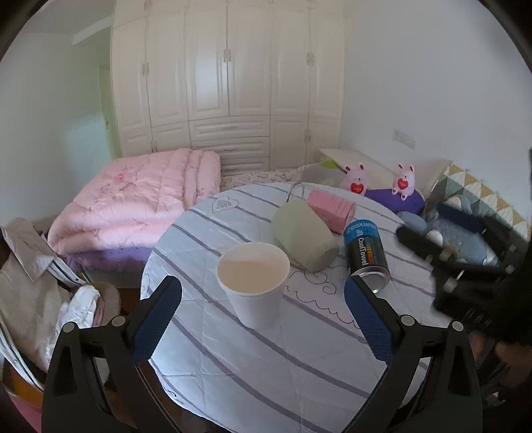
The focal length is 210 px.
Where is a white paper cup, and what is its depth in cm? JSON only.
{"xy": [253, 281], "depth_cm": 18.2}
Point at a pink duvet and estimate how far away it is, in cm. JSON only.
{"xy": [133, 207], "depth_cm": 75.5}
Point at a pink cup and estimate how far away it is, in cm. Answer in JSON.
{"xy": [331, 210], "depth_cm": 35.5}
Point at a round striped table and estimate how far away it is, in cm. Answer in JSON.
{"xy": [253, 360], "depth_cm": 19.0}
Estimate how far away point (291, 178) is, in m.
1.58
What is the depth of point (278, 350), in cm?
20.0
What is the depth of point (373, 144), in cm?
147.9
